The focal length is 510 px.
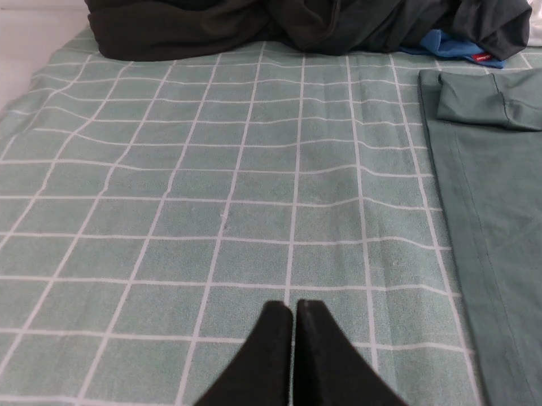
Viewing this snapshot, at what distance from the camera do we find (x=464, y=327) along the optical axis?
0.271 m

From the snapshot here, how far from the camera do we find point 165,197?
1.220ft

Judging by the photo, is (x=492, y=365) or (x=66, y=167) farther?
(x=66, y=167)

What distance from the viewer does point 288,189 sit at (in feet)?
1.231

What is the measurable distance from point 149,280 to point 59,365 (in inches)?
2.65

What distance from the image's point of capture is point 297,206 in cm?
35.9

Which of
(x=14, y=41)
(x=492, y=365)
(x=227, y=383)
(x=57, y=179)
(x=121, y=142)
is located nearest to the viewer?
(x=227, y=383)

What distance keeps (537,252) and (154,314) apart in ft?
0.771

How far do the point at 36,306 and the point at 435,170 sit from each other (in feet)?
0.944

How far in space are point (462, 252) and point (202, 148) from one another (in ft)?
0.723

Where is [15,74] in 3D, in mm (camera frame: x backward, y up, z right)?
(-574, 142, -281)

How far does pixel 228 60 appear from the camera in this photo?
1.856ft

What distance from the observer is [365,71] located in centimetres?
53.3

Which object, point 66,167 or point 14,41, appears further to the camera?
point 14,41

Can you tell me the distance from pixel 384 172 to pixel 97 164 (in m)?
0.225

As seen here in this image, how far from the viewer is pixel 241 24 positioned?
1.885 ft

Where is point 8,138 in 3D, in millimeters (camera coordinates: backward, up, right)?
(-436, 54, -220)

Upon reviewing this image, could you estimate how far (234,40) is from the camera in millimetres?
582

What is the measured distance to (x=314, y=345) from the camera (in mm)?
92

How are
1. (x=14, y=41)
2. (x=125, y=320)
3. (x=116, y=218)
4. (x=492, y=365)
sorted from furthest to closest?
1. (x=14, y=41)
2. (x=116, y=218)
3. (x=125, y=320)
4. (x=492, y=365)

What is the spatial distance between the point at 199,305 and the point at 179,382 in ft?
0.160

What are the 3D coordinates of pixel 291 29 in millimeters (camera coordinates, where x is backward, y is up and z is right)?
(-558, 189, 23)
